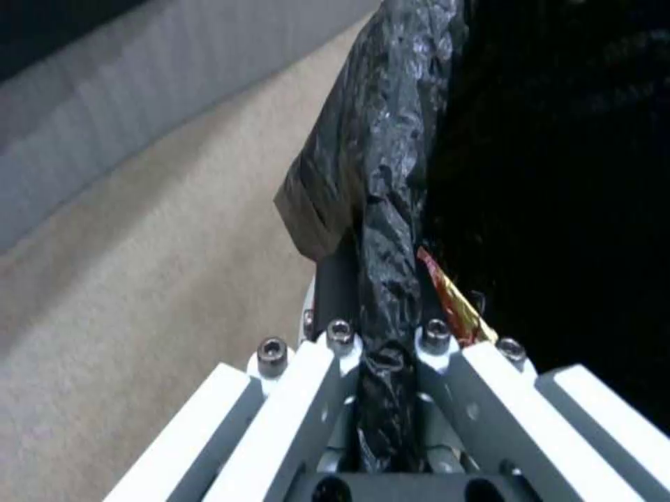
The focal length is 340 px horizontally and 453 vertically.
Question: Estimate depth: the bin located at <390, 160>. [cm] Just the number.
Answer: 11.1

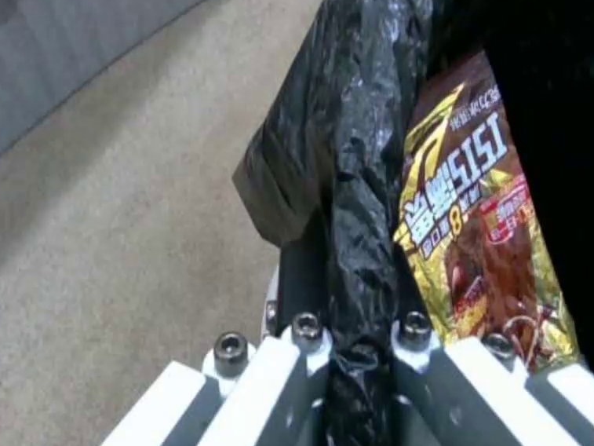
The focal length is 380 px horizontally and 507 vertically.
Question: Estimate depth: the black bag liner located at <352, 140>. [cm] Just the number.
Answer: 10.7

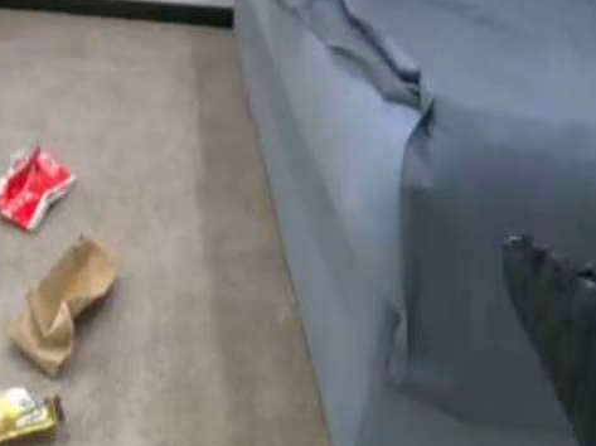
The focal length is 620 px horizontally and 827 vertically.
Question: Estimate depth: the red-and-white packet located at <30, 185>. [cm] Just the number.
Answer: 92.0

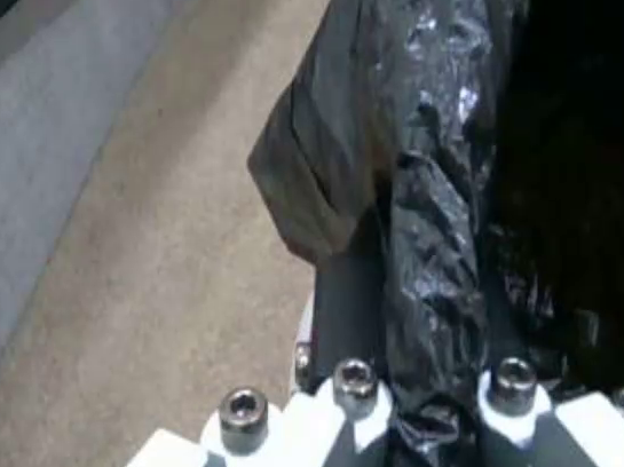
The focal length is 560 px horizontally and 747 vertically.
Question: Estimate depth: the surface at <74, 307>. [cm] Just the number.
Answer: 52.3

